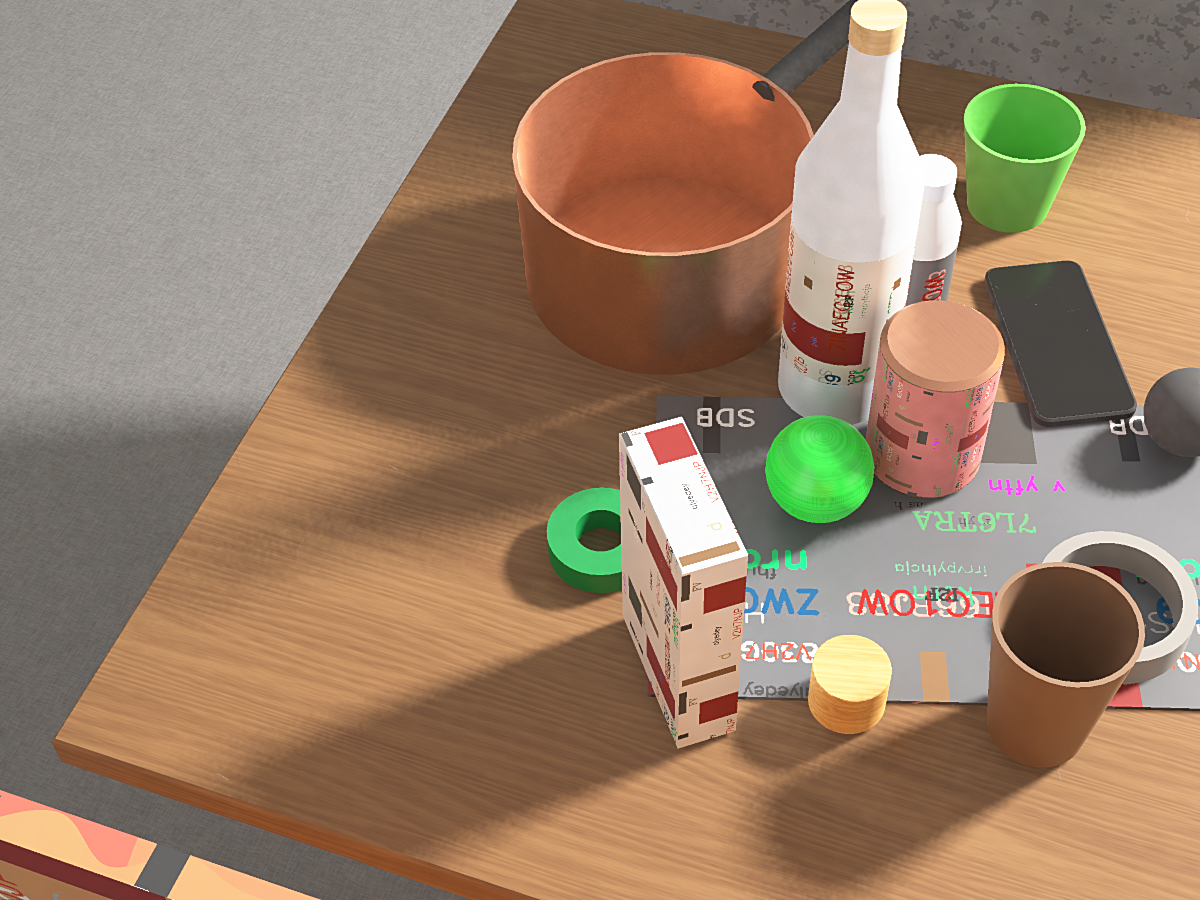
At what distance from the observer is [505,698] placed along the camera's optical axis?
106.3cm

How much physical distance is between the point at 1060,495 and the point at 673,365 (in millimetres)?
265

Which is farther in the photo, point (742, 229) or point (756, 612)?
point (742, 229)

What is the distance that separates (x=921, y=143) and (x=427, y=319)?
40.1cm

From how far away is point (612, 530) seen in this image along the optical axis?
1139mm

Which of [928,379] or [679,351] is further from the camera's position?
[679,351]

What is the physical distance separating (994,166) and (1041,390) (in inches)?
6.58

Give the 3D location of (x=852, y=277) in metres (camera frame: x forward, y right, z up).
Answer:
(1.079, 0.150, 0.103)

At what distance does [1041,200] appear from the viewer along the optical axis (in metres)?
1.273

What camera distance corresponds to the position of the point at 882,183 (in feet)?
3.389

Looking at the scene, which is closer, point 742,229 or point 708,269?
point 708,269

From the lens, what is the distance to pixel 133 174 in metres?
2.411

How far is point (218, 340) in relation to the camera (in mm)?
2217

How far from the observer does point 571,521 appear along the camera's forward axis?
1.117 metres

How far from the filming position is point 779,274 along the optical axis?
119.4 centimetres

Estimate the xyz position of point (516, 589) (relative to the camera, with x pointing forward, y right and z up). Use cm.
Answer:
(111.2, -5.1, -8.6)

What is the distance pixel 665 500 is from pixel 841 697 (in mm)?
173
